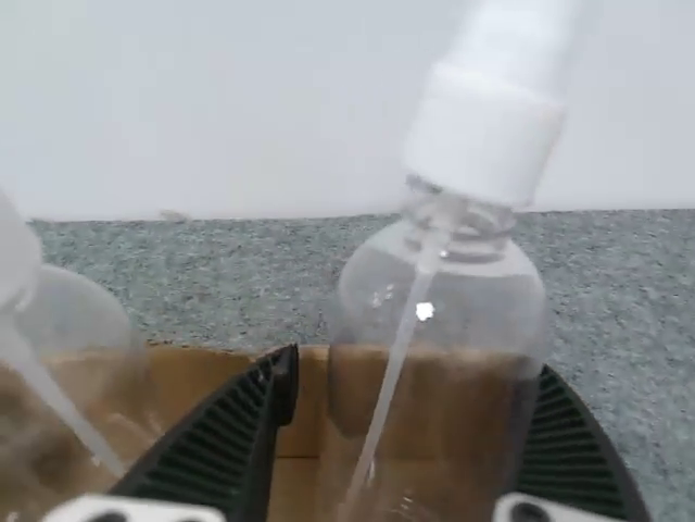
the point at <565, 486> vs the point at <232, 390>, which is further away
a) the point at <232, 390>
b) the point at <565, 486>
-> a
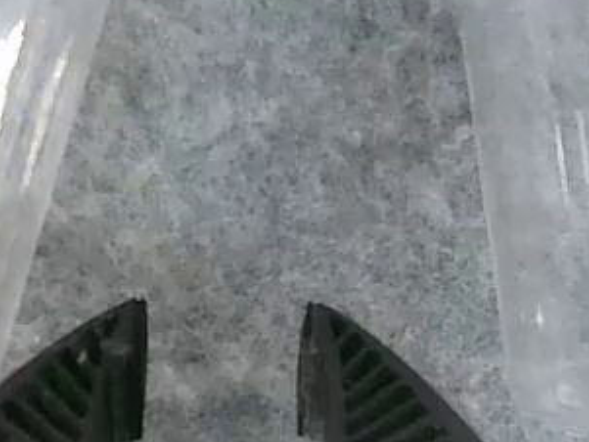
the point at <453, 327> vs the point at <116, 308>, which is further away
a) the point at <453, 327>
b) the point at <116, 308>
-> a
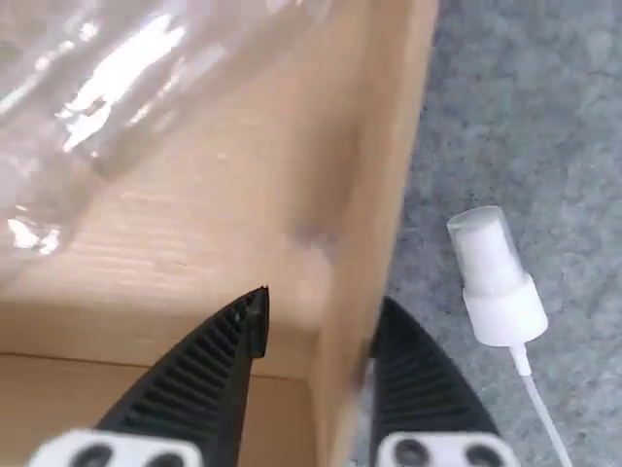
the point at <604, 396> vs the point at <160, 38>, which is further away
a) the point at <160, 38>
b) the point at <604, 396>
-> b
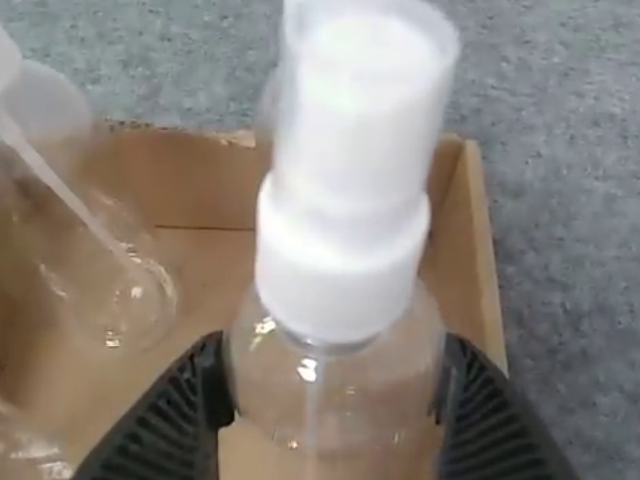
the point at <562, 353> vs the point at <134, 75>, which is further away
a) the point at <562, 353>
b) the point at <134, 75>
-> b
